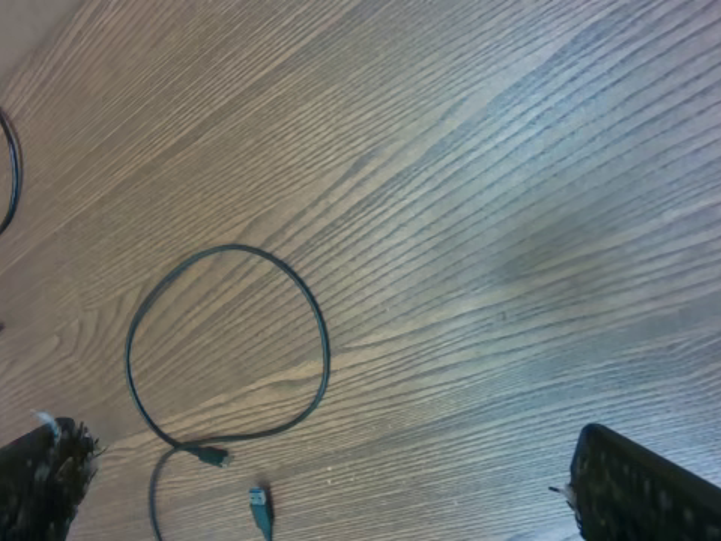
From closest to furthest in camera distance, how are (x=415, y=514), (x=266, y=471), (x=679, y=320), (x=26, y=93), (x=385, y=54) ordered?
(x=679, y=320), (x=385, y=54), (x=415, y=514), (x=266, y=471), (x=26, y=93)

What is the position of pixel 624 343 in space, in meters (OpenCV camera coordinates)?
(0.161, 0.045, 0.305)

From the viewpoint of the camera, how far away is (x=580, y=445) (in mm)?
95

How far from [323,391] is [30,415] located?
35.1 centimetres

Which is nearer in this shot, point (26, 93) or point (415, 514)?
point (415, 514)

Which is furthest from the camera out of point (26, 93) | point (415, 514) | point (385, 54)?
point (26, 93)

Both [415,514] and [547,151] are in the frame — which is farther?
[415,514]

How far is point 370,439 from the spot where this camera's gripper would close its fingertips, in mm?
290

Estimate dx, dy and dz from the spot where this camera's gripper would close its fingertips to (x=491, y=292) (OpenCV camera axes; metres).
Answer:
(0.092, -0.020, 0.233)

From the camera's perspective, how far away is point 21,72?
1.495 ft

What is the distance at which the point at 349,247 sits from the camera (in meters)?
0.36

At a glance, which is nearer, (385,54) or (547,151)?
(547,151)

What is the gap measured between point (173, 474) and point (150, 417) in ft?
0.18

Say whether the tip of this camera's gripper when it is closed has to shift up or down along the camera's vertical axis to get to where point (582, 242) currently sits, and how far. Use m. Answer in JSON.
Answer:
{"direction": "up", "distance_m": 0.052}

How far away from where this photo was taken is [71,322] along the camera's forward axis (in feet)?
1.53

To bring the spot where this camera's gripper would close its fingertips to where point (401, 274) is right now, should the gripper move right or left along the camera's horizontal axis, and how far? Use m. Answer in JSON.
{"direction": "right", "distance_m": 0.034}

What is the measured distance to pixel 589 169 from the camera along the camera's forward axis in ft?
0.99

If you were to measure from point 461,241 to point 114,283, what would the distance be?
0.32 meters

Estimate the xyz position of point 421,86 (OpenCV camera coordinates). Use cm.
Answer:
(4.1, -12.4, 33.0)

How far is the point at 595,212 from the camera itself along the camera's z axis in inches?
11.92

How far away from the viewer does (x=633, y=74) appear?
289mm

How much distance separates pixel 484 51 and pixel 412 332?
193 mm

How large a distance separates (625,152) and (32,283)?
532 mm

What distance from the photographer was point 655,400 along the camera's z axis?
0.30m

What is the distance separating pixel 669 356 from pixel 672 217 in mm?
83

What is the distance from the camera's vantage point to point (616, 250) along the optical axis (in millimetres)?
301

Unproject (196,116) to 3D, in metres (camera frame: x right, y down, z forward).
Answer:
(-0.135, -0.126, 0.393)
